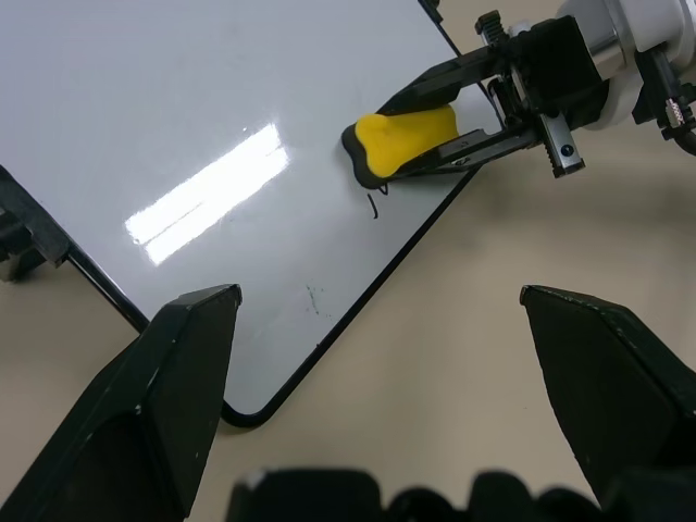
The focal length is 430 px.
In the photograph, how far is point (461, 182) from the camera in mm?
267

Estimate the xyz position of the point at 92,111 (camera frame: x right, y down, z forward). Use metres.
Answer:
(-0.098, -0.059, 0.163)

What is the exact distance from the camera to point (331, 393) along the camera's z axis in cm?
18.4

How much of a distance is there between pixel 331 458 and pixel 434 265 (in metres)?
0.113

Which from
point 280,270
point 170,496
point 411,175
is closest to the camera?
point 170,496

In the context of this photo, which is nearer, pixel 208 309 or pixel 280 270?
pixel 208 309

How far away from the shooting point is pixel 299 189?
0.204 meters

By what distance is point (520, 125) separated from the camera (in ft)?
0.697

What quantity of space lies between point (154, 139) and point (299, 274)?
82 mm

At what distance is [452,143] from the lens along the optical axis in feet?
0.708

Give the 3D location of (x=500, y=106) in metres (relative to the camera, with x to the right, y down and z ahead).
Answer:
(0.081, -0.084, 0.226)

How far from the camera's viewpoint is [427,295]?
0.725 ft

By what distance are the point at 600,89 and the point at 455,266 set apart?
0.351 ft

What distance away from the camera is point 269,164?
0.651 ft

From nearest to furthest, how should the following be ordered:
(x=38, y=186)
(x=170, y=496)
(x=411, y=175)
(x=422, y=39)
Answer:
1. (x=170, y=496)
2. (x=38, y=186)
3. (x=411, y=175)
4. (x=422, y=39)

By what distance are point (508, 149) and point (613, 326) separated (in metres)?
0.161

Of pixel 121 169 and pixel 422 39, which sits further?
pixel 422 39

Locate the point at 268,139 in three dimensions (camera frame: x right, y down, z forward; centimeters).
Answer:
(-3.7, -5.8, 20.2)

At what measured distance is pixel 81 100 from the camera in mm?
162

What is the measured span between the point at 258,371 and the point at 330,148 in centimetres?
11.6

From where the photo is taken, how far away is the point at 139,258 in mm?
160

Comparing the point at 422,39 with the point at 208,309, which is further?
the point at 422,39

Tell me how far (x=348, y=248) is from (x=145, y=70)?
0.117 metres
